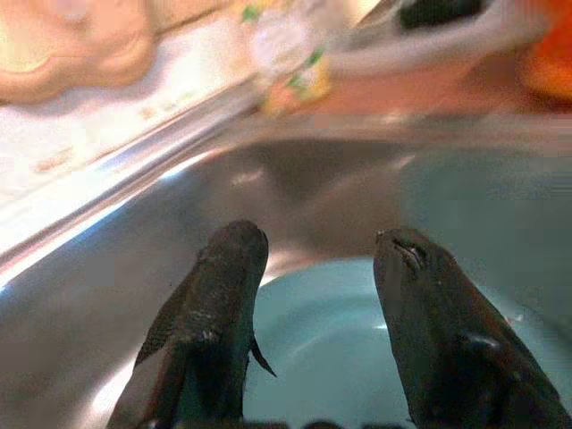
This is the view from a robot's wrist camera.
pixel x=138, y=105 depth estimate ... 395 millimeters
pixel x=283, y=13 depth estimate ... 333 millimeters
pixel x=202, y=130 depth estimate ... 395 millimeters
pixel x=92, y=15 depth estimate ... 336 millimeters
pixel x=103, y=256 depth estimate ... 313 millimeters
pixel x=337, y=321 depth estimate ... 265 millimeters
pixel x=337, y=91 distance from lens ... 395 millimeters
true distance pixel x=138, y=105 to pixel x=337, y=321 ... 314 millimeters
